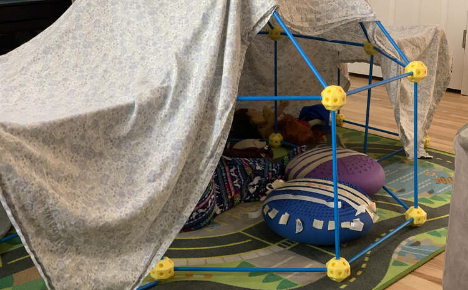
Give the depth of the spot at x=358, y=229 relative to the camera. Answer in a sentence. The distance between the lens and the spot at x=358, y=229 is 209.5 centimeters.
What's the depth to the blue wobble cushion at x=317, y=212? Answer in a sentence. The blue wobble cushion at x=317, y=212 is at a depth of 211.0 centimeters.
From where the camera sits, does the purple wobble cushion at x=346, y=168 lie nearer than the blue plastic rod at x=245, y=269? No
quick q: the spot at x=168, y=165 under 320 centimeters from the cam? Yes
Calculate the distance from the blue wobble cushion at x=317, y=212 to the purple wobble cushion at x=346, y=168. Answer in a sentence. Going straight from the blue wobble cushion at x=317, y=212 to the purple wobble cushion at x=346, y=168 covers 30.5 centimeters.
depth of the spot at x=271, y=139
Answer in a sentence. The estimated depth of the spot at x=271, y=139 from the camera is 288.8 centimeters.
